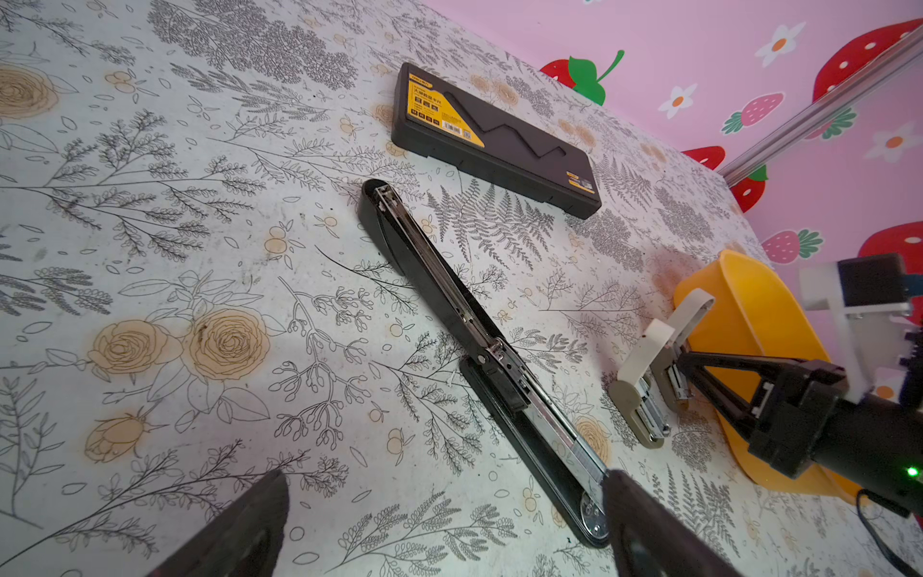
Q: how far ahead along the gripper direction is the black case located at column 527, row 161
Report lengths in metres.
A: 0.309
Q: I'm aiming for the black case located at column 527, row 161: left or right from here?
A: right
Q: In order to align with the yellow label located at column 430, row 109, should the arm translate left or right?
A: left
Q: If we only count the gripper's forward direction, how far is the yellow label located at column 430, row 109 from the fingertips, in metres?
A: 0.286
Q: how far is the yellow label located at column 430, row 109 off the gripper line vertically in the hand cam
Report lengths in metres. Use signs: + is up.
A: +0.103
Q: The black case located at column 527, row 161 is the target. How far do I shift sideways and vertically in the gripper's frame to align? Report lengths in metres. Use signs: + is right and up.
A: [+0.088, +0.059]
